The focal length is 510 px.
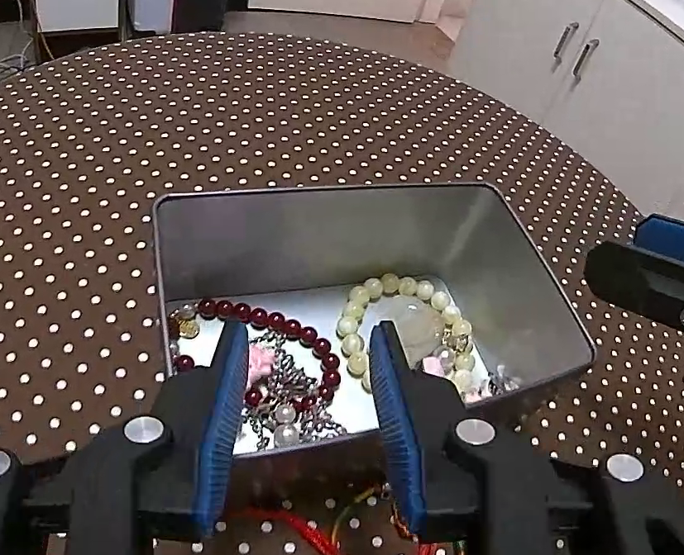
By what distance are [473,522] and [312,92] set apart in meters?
0.333

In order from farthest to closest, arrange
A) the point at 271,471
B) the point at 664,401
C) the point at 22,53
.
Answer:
the point at 22,53 → the point at 664,401 → the point at 271,471

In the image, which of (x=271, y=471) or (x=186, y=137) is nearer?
(x=271, y=471)

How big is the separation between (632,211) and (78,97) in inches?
16.65

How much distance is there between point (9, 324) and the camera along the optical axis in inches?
7.38

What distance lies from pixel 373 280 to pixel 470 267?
4.7 centimetres

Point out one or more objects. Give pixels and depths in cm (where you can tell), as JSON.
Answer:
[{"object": "dark red bead bracelet", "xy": [263, 317]}, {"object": "silver metal tin", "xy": [544, 292], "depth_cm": 19.2}, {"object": "pink pig charm", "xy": [260, 361]}, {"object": "pale green bead bracelet", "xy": [391, 286]}]

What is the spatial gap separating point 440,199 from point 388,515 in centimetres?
13.3

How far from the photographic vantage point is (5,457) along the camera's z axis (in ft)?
0.213

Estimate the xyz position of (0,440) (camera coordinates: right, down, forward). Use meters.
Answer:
(-0.129, 0.069, 0.158)

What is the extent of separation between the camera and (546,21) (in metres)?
0.999

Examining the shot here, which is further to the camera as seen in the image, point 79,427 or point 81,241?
point 81,241

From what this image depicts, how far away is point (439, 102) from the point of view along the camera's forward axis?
15.10 inches

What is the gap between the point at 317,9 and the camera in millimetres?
2050

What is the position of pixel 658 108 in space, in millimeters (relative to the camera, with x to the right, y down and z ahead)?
(622, -302, 806)

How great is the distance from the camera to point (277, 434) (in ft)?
0.623

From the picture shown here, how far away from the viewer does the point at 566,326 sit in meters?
0.181

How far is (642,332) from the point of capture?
0.922 feet
